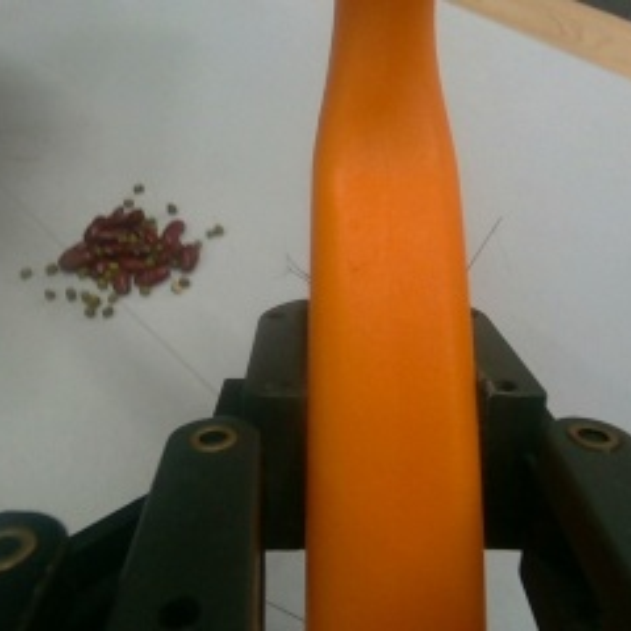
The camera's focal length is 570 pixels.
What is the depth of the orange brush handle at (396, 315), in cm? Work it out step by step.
Physical span ≈ 2.2 cm
Edge pixels: (311, 315), (469, 315)
Apparent span = 469 - 311 = 158 px
Distance = focal length * physical span / apparent span = 570 * 2.2 / 158 = 7.9 cm
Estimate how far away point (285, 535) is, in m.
0.078
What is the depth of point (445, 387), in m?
0.075
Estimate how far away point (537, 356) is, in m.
0.231
